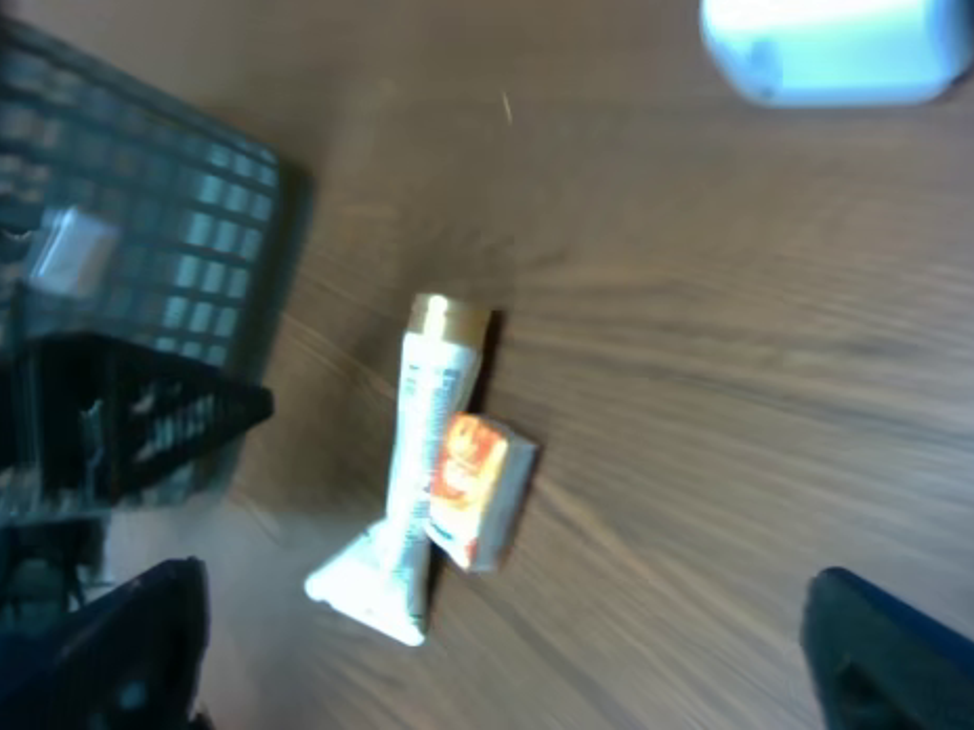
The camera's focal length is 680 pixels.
Q1. If a divider were set up midway between the scanner and the tissue packet seen at (477,489), which compartment would the scanner end up in, from the camera's view: right or left?
1: left
2: right
A1. 2

Q2. To pan the camera from the scanner toward the tube, which way should it turn, left or right?
1: left
2: right
A2. 1

Q3. Seen from the wrist camera, if the arm fetches the tube and brings it back to the gripper's starting point, is the trip back a move to the left?
1: yes
2: no
A3. 2

Q4. A curtain is raised over the photo from its bottom edge. Which of the scanner or the tube gets covered first?
1: the scanner
2: the tube
A4. 2

Q5. To make 'the scanner is ___ the camera than the tube' true, which would you put in the blank, farther from or closer to?
1: closer to
2: farther from
A5. 1

